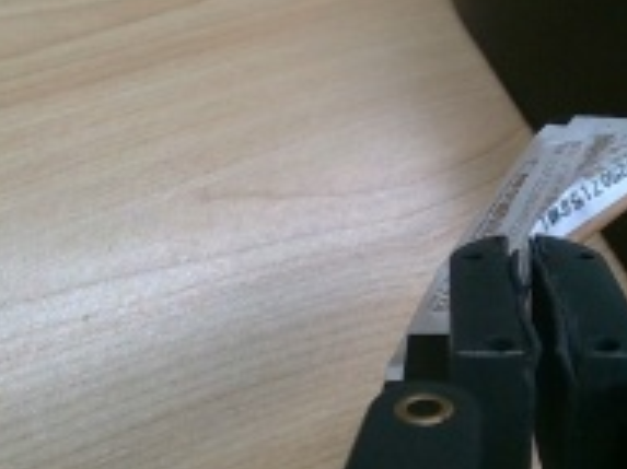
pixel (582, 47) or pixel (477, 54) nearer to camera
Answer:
Pixel (582, 47)
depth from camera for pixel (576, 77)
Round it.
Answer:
7 inches
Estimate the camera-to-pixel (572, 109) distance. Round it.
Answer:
7 inches
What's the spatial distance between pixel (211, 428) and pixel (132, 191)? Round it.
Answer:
2 inches
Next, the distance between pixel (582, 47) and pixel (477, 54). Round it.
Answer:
2 inches
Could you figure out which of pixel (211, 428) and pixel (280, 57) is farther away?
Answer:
Pixel (280, 57)
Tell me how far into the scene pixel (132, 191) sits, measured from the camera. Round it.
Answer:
7 inches
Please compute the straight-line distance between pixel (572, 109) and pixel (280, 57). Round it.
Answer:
3 inches
